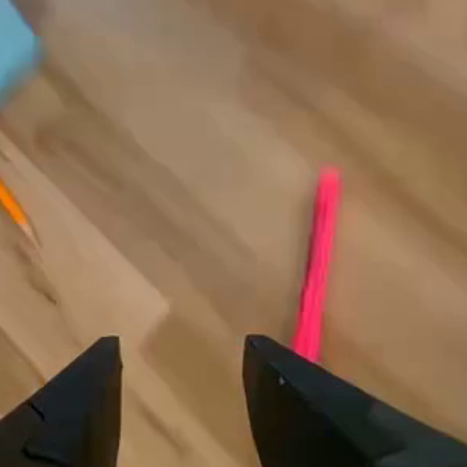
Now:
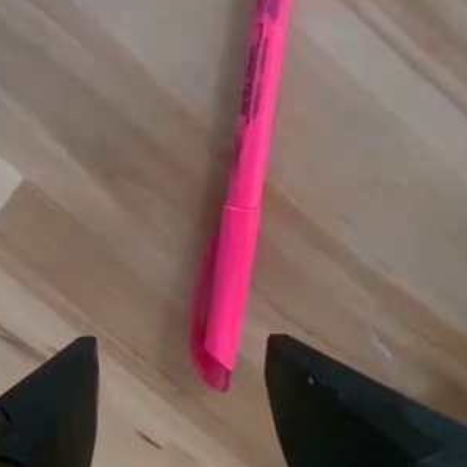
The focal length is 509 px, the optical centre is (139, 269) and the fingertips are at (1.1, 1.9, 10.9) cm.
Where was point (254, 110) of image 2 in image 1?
[314, 269]
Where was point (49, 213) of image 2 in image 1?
[185, 332]
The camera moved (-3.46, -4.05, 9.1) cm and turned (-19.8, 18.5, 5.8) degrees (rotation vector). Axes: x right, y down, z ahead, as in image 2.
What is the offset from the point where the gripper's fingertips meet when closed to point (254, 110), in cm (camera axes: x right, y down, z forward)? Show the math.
Match in image 1: (314, 269)
Lens distortion: small
With the camera's turn undone = (314, 269) rotated by (19.8, -18.5, -5.8) degrees = (137, 80)
Shift in x = 137 - 254 = -117 px
Pixels from centre = 137 - 139 = -2 px
Depth = (focal length * move right - pixels from centre * move ahead) / shift = (509 * (-3.46) - (-2) * 9.1) / (-117) = (-1761.14 - (-18.2)) / (-117) = -1742.94 / (-117) = 14.9 cm
Right of the camera = (x - centre x) * depth / focal length = (254 - 139) * 14.9 / 509 = 3.4 cm
Down from the camera = (y - centre y) * depth / focal length = (110 - 269) * 14.9 / 509 = -4.7 cm
From the fingertips = (right, down, depth) - fingertips = (3.4, -4.7, 14.9) - (1.1, 1.9, 10.9) = (2.3, -6.6, 4.0) cm
If I closed now, would that point be between the fingertips? no
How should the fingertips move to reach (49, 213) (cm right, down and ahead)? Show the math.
Match in image 1: (185, 332)
Lens distortion: small
With the camera's turn undone = (185, 332) rotated by (19.8, -18.5, -5.8) degrees = (13, 155)
Shift in y = 155 - 213 = -58 px
Pixels from centre = 155 - 269 = -114 px
Depth = (focal length * move down - pixels from centre * move ahead) / shift = (509 * (-4.05) - (-114) * 9.1) / (-58) = (-2061.45 - (-1037.4)) / (-58) = -1024.05 / (-58) = 17.7 cm
Right of the camera = (x - centre x) * depth / focal length = (49 - 139) * 17.7 / 509 = -3.1 cm
Down from the camera = (y - centre y) * depth / focal length = (213 - 269) * 17.7 / 509 = -1.9 cm
From the fingertips = (right, down, depth) - fingertips = (-3.1, -1.9, 17.7) - (1.1, 1.9, 10.9) = (-4.2, -3.8, 6.8) cm
If I closed now, would that point be between the fingertips? no
